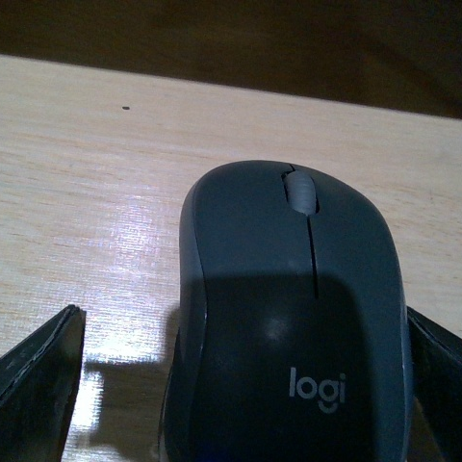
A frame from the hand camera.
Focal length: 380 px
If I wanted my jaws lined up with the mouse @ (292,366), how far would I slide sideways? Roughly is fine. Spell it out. right by one centimetre
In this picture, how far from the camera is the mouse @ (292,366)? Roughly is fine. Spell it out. eight centimetres
